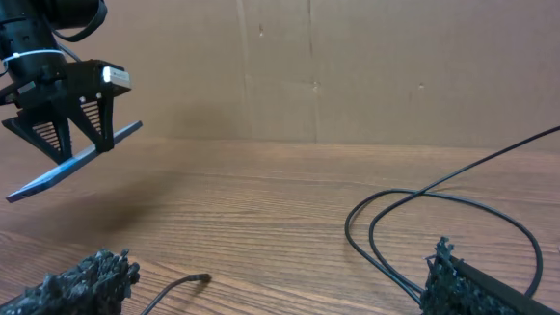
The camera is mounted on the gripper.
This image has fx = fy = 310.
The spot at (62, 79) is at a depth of 0.32 meters.
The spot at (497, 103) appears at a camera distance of 0.52 meters.
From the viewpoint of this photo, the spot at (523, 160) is 0.50 meters away.
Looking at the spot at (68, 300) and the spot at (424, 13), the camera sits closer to the spot at (68, 300).
